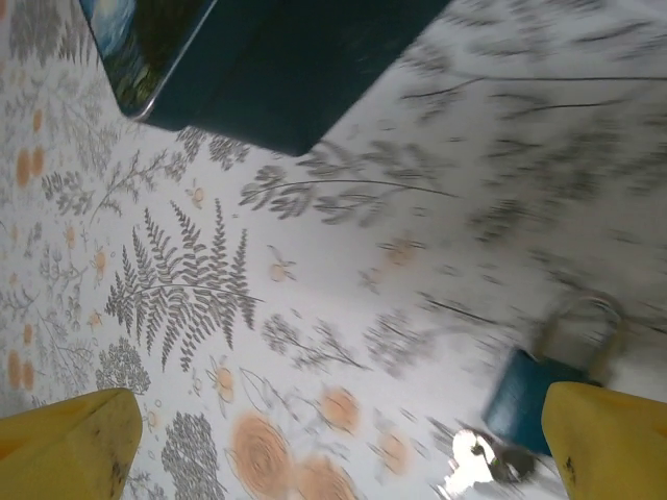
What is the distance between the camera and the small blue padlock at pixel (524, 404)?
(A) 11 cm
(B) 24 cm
(A) 11 cm
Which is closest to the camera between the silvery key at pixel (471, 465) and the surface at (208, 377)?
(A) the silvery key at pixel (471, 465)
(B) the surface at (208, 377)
(A) the silvery key at pixel (471, 465)
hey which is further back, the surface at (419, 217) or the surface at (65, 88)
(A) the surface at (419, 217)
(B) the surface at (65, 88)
(B) the surface at (65, 88)
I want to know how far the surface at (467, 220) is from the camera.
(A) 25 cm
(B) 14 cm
(B) 14 cm
